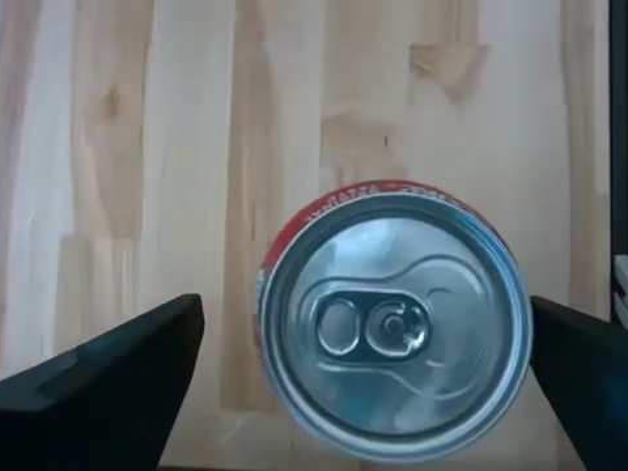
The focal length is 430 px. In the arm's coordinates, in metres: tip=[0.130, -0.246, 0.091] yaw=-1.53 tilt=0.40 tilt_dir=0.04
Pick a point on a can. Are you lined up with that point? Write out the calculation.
Can: pixel (393, 313)
Where the gripper would land: (362, 313)
Offset right in the image ≈ 0.005 m
Offset up in the image ≈ 0.003 m
Image right, in the arm's axes = (cos(yaw), sin(yaw)) = (cos(-1.53), sin(-1.53)) = (0.041, -0.999)
Image up, in the arm's axes = (-sin(yaw), cos(yaw)) = (0.999, 0.041)
Move = offset right × image right + offset up × image up = 0.005 × (0.041, -0.999) + 0.003 × (0.999, 0.041) = (0.003, -0.005) m
Goal = tip + move = (0.130, -0.246) + (0.003, -0.005) = (0.133, -0.251) m
Distance to move = √(0.003² + (-0.005)²) = 0.006 m
Lined up (within 0.02 m)? 0.006 < 0.02, so yes
